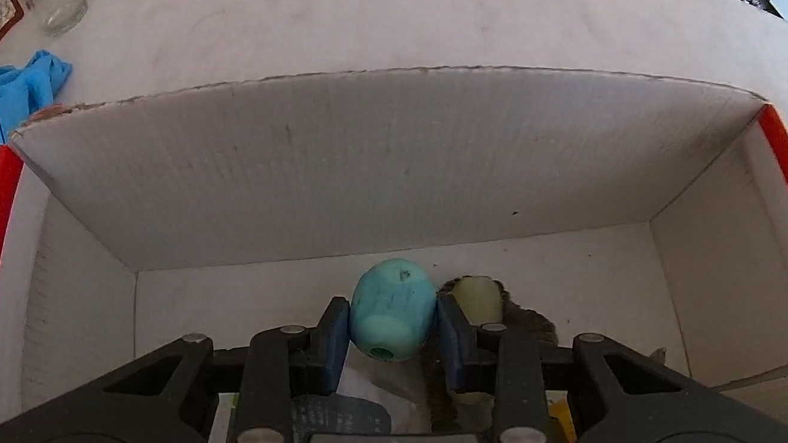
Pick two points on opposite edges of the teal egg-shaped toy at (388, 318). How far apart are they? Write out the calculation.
True span ≈ 3.4 cm
Edge pixels: (378, 359), (405, 259)
Span in pixels = √((405 − 378)² + (359 − 259)²) = 104 px
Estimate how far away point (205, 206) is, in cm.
15.0
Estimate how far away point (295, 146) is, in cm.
13.1
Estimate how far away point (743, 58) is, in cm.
31.6
